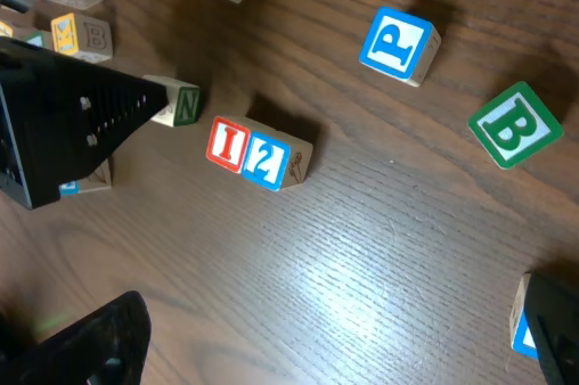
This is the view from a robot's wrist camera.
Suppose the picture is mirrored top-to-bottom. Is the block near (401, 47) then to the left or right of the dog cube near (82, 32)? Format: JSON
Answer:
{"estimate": "right"}
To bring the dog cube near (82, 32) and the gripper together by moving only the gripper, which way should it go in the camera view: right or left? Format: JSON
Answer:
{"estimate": "left"}
